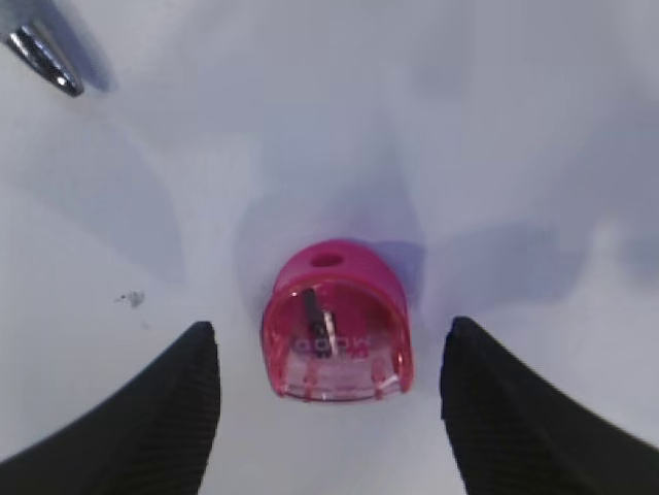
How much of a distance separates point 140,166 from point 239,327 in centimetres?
5.1

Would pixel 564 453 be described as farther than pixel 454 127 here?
No

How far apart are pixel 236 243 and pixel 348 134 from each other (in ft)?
0.136

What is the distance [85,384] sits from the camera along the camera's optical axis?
0.514 feet

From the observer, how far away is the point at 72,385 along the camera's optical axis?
0.515 feet

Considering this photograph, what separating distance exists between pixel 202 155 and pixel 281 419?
8.4cm

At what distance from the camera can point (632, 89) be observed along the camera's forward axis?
4.34 inches

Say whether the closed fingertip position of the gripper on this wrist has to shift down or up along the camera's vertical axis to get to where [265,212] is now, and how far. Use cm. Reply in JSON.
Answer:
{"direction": "up", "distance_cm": 2.9}

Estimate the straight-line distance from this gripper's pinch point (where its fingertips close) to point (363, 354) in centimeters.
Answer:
1.1

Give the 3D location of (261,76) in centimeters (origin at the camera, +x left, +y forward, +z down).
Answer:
(1.6, 11.6, -3.4)

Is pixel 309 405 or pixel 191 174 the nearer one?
pixel 191 174

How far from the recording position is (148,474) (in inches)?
3.05

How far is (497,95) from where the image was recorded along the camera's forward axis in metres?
0.113

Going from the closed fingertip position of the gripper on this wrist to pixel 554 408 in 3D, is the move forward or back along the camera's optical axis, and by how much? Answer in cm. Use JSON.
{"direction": "back", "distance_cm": 4.1}

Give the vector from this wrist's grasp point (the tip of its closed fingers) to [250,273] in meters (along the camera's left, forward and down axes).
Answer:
(0.021, 0.015, -0.013)

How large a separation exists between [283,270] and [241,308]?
0.067ft

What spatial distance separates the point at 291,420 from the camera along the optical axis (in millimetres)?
155

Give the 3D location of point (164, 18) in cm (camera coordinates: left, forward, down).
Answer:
(3.7, 11.3, -4.7)

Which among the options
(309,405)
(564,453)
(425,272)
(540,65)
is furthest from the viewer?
(309,405)

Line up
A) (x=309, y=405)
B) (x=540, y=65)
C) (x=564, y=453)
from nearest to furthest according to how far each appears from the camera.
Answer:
1. (x=564, y=453)
2. (x=540, y=65)
3. (x=309, y=405)

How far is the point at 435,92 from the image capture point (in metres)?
0.114

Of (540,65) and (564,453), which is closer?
(564,453)

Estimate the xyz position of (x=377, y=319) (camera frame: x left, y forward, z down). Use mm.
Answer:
(-11, 119, 22)

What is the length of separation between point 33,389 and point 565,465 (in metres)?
0.156

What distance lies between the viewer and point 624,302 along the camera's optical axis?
12.9 cm

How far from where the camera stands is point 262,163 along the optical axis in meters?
0.124
